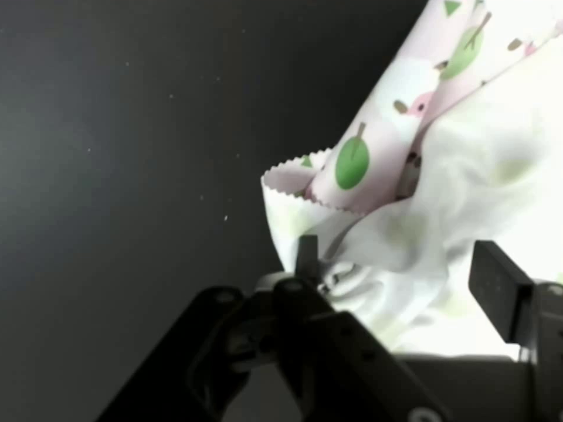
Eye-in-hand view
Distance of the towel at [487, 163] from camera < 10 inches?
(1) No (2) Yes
2
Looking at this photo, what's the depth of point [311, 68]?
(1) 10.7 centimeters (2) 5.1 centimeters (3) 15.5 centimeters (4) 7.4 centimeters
3
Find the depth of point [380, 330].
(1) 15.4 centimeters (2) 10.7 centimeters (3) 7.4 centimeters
1
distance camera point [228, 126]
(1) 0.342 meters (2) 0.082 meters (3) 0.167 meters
3
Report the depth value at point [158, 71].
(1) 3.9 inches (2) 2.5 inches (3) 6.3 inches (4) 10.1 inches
3
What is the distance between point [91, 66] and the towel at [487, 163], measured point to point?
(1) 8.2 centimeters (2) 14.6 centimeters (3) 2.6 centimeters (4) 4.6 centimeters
2
